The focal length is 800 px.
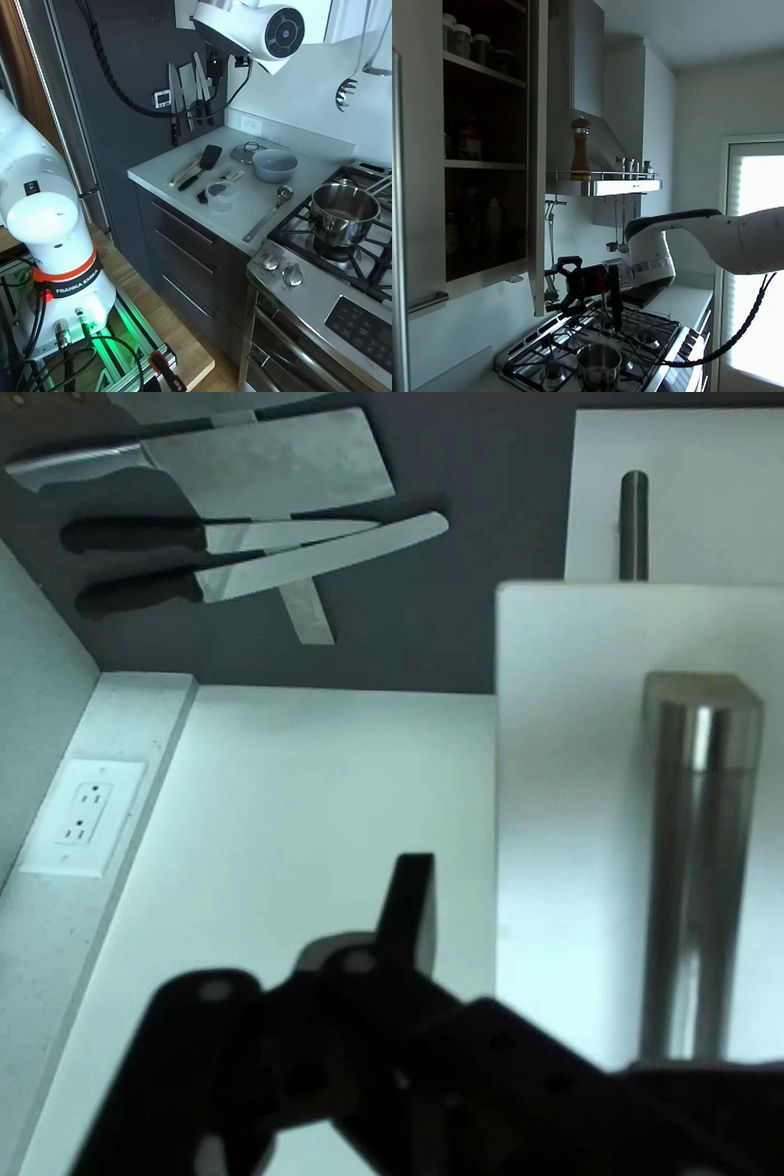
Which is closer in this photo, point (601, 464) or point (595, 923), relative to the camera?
point (595, 923)

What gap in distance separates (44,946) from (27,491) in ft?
1.242

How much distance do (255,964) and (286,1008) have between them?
620 millimetres

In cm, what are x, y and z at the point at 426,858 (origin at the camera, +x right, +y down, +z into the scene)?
(0.7, 1.4, 14.7)

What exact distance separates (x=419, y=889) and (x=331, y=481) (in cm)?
53.5

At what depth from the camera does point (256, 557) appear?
692mm

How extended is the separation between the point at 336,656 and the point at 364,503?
0.663 ft

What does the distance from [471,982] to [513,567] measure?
35.0cm

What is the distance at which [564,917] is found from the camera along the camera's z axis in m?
0.162

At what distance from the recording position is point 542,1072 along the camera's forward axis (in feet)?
0.273

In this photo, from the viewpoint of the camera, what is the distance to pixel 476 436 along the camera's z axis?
1.835 feet

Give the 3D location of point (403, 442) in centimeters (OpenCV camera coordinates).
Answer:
(0.9, -24.4, 57.5)

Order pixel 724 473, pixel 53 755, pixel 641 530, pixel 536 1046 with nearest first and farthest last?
pixel 536 1046, pixel 641 530, pixel 724 473, pixel 53 755

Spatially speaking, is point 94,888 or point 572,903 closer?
point 572,903

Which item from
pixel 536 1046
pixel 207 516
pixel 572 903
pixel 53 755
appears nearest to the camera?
pixel 536 1046

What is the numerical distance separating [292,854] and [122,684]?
276 millimetres

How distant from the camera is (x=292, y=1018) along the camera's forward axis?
0.113 metres

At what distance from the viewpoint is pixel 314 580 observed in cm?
71.3

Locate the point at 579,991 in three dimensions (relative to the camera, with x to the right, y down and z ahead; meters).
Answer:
(0.040, 0.044, 0.166)

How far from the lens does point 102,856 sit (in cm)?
77.4

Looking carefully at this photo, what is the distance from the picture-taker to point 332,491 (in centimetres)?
61.9

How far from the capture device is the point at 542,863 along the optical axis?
0.524 feet

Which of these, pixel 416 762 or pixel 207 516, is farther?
pixel 416 762
